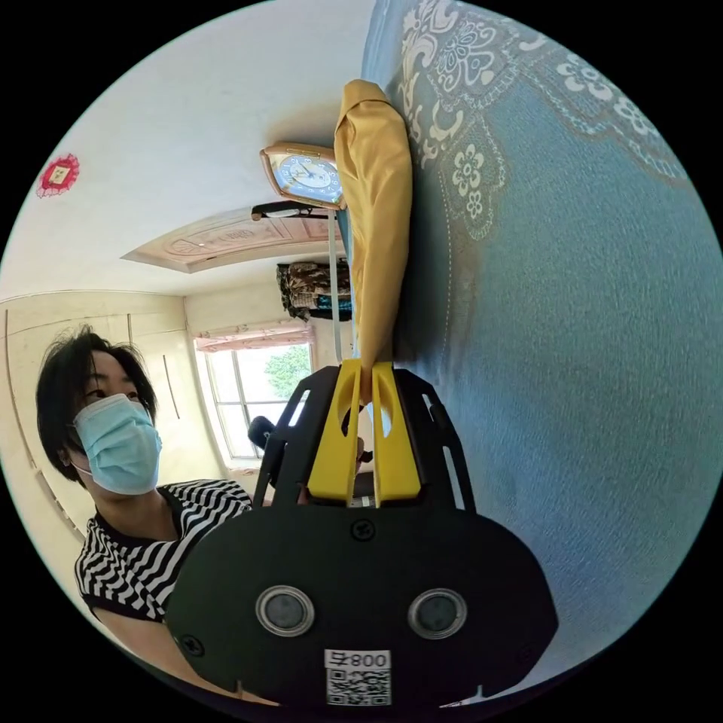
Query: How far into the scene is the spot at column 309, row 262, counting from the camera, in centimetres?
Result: 251.1 centimetres, roughly.
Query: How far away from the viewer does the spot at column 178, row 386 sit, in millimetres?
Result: I'd estimate 3088 millimetres.
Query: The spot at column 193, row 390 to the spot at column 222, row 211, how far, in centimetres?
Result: Around 392.8 centimetres, point to point.
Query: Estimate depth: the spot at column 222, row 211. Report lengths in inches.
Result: I'd say 40.5 inches.
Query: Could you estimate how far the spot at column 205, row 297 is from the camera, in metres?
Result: It's about 3.119 metres away.
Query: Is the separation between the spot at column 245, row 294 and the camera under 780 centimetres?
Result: yes
